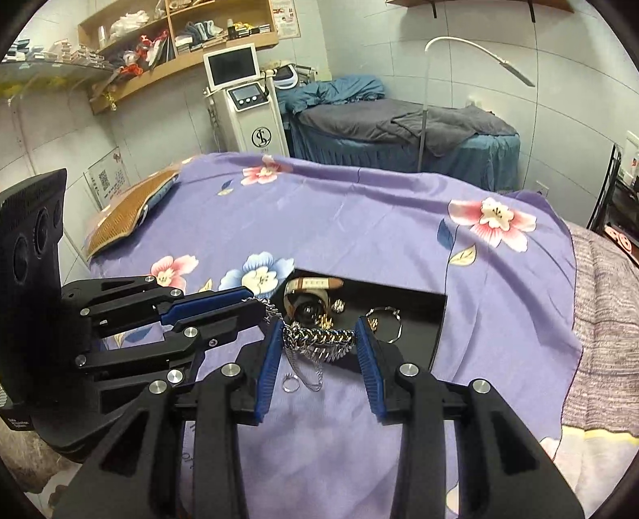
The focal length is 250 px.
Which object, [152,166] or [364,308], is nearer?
[364,308]

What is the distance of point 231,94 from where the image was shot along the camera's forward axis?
1196 mm

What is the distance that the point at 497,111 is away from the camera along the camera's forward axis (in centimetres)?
89.6

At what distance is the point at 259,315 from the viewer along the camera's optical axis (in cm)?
13.8

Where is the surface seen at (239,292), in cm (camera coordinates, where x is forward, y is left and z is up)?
(14.8, 5.0, -2.1)

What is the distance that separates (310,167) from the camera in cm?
60.3

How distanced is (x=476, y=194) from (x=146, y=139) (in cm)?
206.7

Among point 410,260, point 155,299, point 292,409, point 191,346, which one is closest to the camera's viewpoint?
point 191,346

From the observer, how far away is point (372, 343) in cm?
9.7

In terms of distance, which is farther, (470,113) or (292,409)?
(470,113)

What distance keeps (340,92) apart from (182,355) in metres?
1.98

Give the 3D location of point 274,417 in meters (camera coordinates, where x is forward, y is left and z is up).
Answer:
(0.212, 0.045, -0.160)

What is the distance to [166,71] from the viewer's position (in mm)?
1045

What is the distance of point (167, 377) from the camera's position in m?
0.08

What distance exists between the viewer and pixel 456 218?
370 mm

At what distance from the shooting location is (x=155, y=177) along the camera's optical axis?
0.72m

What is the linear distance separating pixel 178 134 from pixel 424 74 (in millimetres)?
1837

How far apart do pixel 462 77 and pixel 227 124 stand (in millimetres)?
1451

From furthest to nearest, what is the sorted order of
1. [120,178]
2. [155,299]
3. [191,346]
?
[120,178] > [155,299] > [191,346]

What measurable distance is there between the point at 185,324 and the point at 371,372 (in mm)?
92

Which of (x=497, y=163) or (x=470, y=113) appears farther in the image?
(x=470, y=113)

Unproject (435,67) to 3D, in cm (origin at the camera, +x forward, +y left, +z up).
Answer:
(109.9, -73.7, 121.2)

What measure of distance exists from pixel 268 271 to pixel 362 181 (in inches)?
11.62
